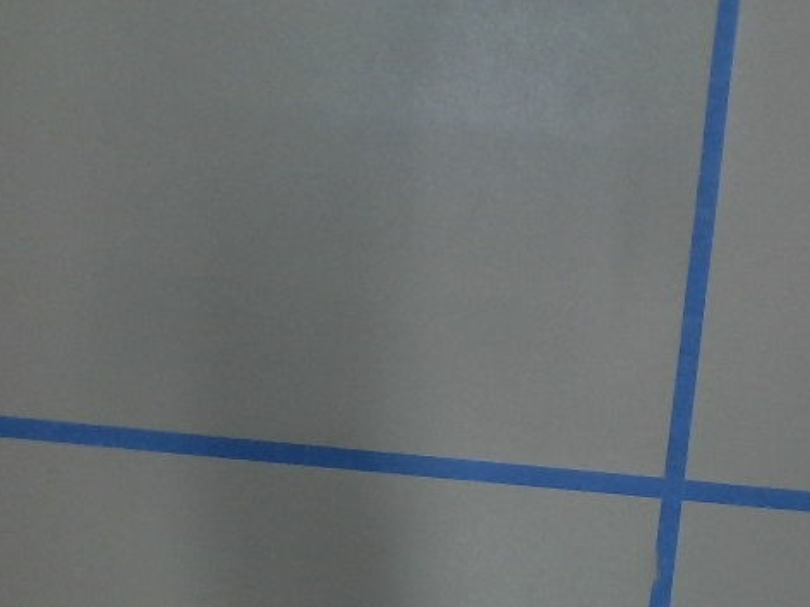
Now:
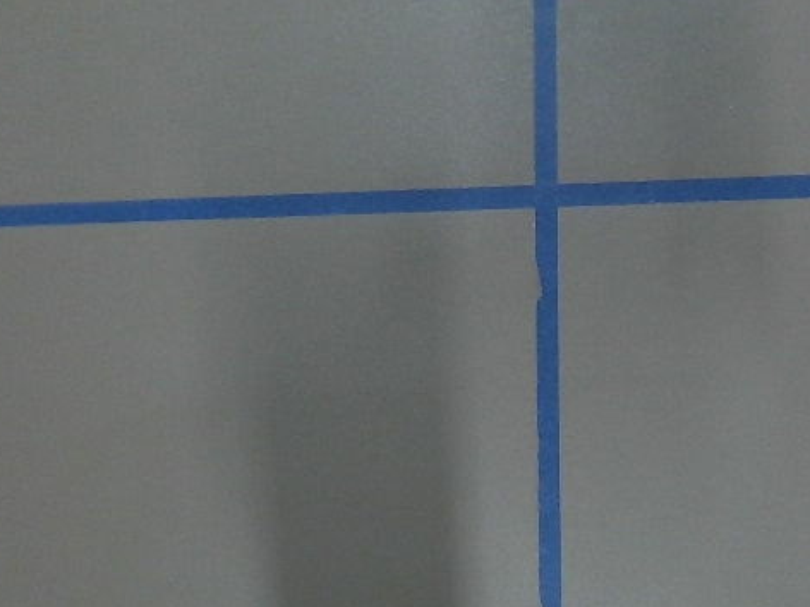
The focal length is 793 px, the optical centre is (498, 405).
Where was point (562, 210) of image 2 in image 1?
[685, 503]
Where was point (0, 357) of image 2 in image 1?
[111, 579]
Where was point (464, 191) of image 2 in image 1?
[597, 475]
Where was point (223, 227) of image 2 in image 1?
[360, 479]
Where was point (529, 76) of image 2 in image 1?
[670, 378]
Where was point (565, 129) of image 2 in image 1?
[697, 431]
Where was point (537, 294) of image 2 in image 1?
[653, 577]
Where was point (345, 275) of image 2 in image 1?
[474, 539]
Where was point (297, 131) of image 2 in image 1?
[445, 398]
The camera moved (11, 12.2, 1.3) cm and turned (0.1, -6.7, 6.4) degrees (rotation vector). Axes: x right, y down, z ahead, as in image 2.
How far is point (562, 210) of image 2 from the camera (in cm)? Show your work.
Same point in image 1: (685, 503)
Lens distortion: small
Without the rotation = (685, 503) rotated by (-0.1, 6.7, -6.4) degrees = (796, 480)
Disparity in y = 480 - 210 = 270 px
Pixels from centre = 480 - 405 = 75 px
Depth = (focal length × move down - pixels from centre × move ahead) / disparity = (793 × 12.2 - 75 × 1.3) / 270 = (9674.6 - 97.5) / 270 = 9577.1 / 270 = 35.5 cm
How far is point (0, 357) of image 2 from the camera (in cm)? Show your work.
Same point in image 1: (111, 579)
Lens distortion: small
Without the rotation = (111, 579) rotated by (-0.1, 6.7, -6.4) degrees = (240, 607)
Disparity in y = 607 - 357 = 250 px
Pixels from centre = 607 - 405 = 202 px
Depth = (focal length × move down - pixels from centre × move ahead) / disparity = (793 × 12.2 - 202 × 1.3) / 250 = (9674.6 - 262.6) / 250 = 9412 / 250 = 37.6 cm
